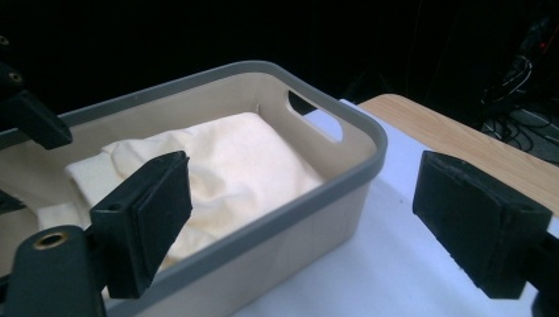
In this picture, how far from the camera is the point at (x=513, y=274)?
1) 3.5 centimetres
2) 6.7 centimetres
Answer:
2
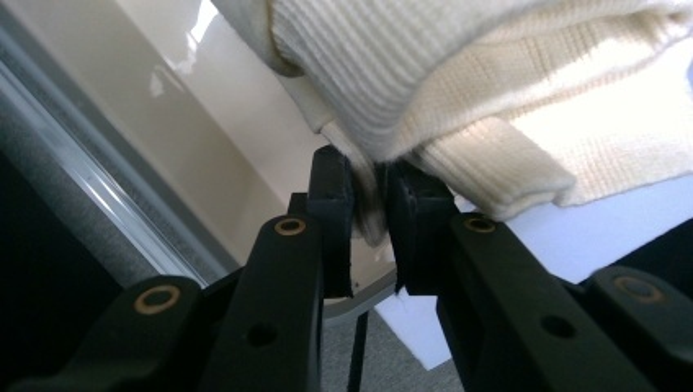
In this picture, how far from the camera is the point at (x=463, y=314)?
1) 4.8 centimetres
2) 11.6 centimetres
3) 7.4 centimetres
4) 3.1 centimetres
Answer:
3
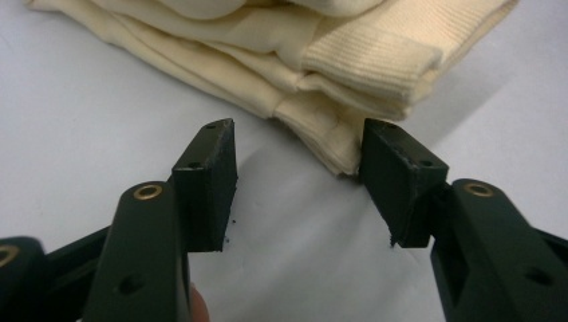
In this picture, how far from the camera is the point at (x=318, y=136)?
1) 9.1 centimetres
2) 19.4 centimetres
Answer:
1
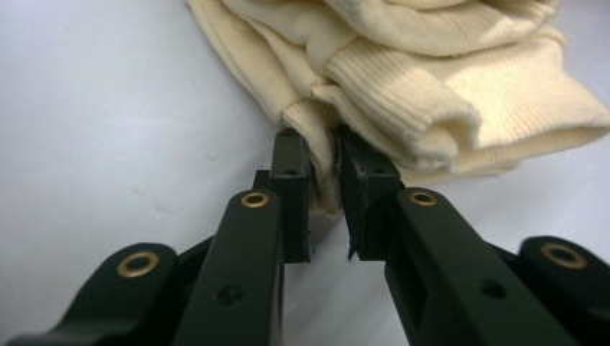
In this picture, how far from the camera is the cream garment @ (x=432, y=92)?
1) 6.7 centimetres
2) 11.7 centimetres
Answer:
1
